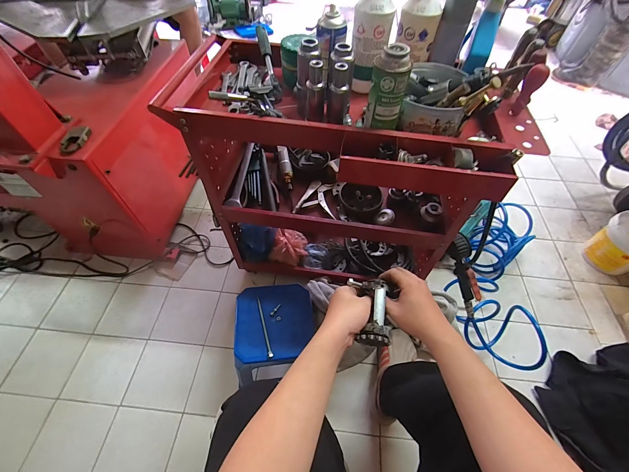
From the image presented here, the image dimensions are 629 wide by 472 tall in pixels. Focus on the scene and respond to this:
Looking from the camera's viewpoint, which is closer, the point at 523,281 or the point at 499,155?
the point at 499,155

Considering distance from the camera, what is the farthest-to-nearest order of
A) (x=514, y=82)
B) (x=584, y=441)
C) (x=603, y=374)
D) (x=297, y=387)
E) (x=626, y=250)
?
(x=626, y=250) > (x=603, y=374) > (x=584, y=441) > (x=514, y=82) > (x=297, y=387)

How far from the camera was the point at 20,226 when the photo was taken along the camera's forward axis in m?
1.333

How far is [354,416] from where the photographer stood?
88.7 centimetres

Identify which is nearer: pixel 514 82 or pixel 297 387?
pixel 297 387

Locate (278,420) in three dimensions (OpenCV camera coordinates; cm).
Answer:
(-4.4, 22.7, 35.4)

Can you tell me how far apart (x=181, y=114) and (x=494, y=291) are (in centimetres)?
116.3

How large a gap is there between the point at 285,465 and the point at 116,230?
1.082 metres

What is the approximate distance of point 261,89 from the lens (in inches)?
25.12

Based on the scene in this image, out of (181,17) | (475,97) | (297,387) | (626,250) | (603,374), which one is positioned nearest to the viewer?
(297,387)

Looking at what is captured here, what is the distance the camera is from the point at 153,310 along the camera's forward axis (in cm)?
107.7

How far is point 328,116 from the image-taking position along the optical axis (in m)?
0.606

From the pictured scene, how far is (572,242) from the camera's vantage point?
1302 millimetres

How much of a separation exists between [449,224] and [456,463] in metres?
0.537

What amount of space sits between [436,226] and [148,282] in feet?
3.556

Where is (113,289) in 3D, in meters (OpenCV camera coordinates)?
(-0.792, 0.211, 1.133)

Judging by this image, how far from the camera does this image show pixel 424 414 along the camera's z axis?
0.563 meters

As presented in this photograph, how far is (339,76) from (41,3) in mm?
1182

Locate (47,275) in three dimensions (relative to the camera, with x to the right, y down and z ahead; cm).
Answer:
(-108.1, 16.1, 116.4)

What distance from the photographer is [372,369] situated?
974 mm

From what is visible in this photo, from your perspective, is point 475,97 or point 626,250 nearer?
point 475,97

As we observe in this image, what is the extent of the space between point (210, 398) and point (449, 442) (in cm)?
74.7

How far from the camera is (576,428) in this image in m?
0.885
